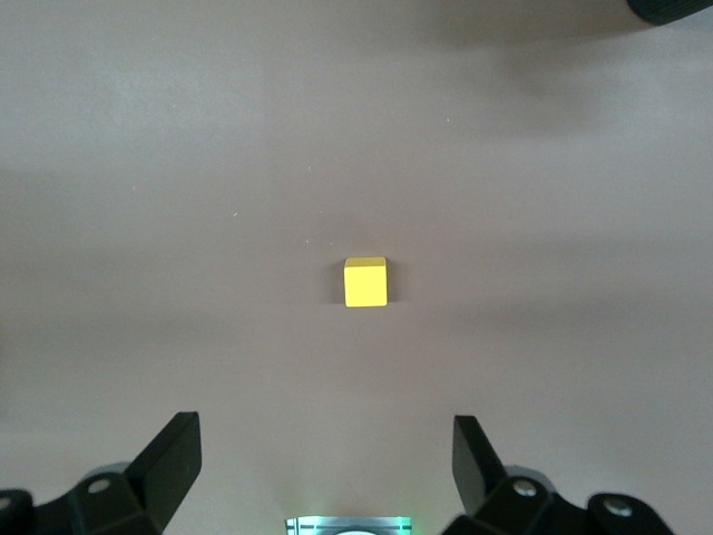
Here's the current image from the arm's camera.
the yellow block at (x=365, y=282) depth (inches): 20.0
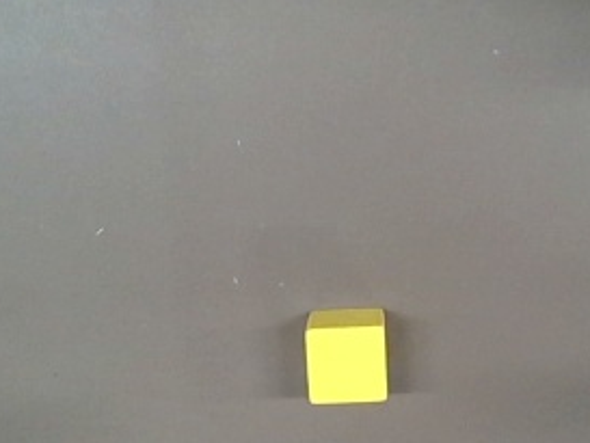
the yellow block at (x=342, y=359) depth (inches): 20.3
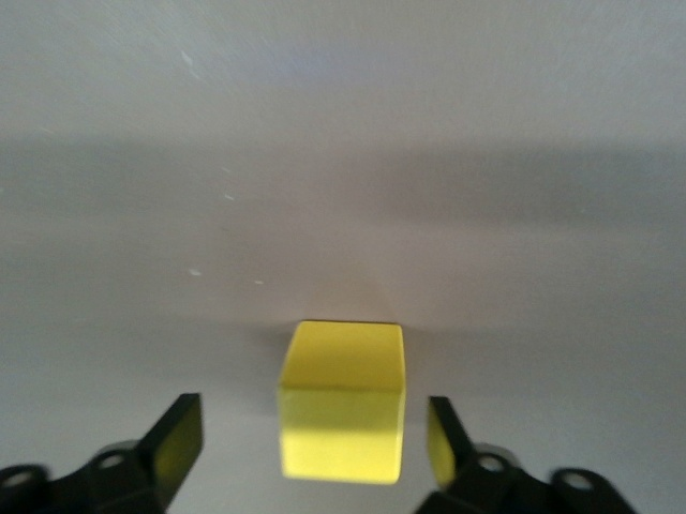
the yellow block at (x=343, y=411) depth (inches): 6.2
